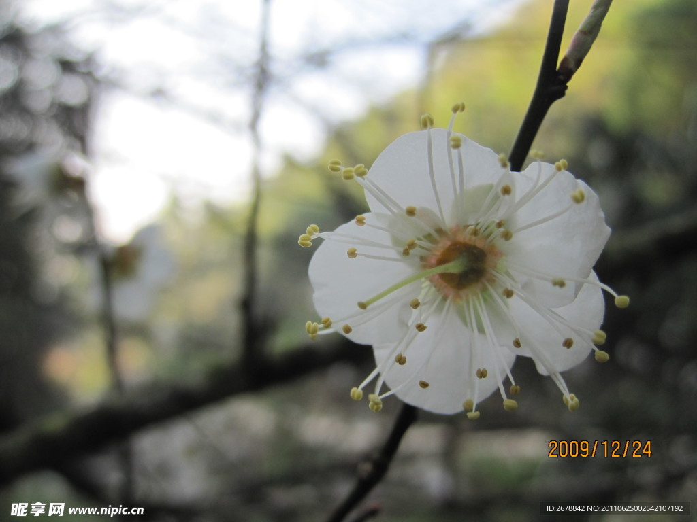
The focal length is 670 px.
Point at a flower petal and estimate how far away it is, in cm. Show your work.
Position in the image: (443, 366)
Endpoints: (384, 372), (514, 358)
Size in the image = √((514 − 384)² + (372 − 358)²) = 131 px
Actual size ≈ 1.1 cm
Depth = focal length × actual size / size in the image = 670 × 1.1 / 131 = 5.6 cm
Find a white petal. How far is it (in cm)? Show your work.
Position in the image: (557, 234)
Endpoints: (553, 166), (555, 306)
Size in the image = √((555 − 553)² + (306 − 166)²) = 140 px
Actual size ≈ 1.0 cm
Depth = focal length × actual size / size in the image = 670 × 1.0 / 140 = 4.8 cm
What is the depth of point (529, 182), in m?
0.05
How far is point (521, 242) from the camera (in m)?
0.05
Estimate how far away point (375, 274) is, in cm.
5.6
